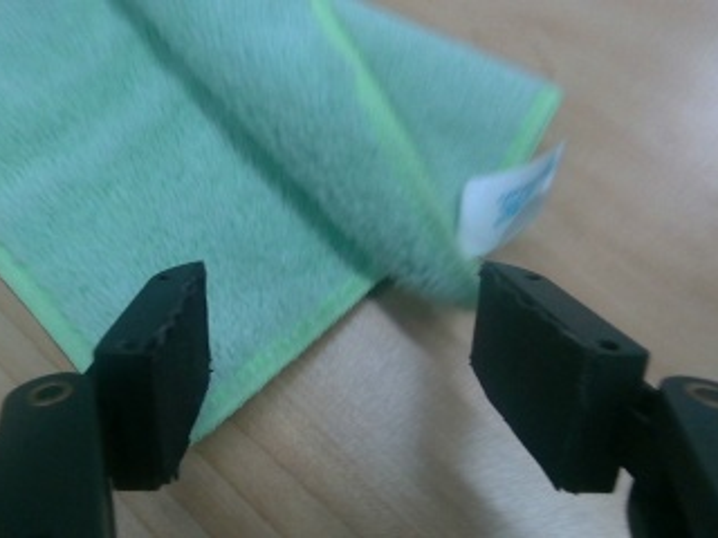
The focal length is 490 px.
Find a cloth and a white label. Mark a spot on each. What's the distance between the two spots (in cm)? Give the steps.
Cloth: at (196, 144), depth ~ 15.2 cm
White label: at (510, 202), depth ~ 12.0 cm
Difference across the image ~ 8.7 cm
Depth difference = 15.2 - 12.0 = 3.2 cm
Total distance = sqrt(difference across the image**2 + depth difference**2) = sqrt(8.7**2 + 3.2**2) = 9.3 cm
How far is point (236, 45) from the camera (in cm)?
13.2
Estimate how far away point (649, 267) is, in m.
0.132
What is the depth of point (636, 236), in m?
0.136
